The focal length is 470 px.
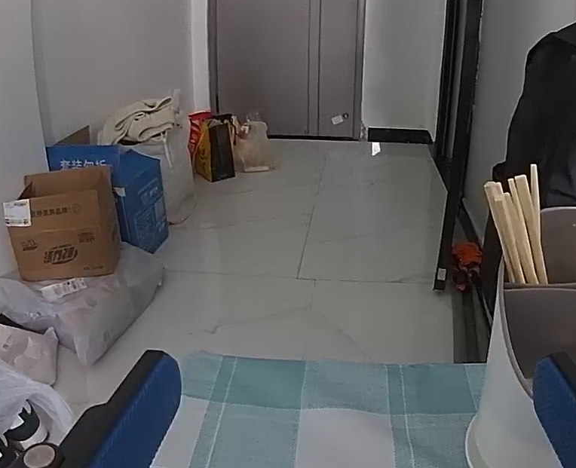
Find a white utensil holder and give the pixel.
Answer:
[537, 429]

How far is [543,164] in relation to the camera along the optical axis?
19.48 inches

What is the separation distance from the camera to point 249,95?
2557mm

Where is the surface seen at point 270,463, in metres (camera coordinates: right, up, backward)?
(-0.017, -0.161, -0.299)

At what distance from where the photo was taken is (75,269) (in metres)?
1.057

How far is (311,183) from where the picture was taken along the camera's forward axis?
1.952 m

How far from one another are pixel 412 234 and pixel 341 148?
1.010 m

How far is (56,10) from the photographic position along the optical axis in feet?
3.832

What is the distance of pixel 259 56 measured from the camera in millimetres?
2444

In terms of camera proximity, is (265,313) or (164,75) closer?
(265,313)

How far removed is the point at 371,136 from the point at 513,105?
1.520 m

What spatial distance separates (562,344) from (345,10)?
2366 mm

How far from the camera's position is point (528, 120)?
0.548 m

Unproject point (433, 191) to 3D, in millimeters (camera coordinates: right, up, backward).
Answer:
(599, 176, -1849)

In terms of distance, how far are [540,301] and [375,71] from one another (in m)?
2.346

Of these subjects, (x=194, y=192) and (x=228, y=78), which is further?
(x=228, y=78)

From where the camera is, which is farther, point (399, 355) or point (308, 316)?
point (308, 316)

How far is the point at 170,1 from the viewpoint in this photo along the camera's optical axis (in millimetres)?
2005
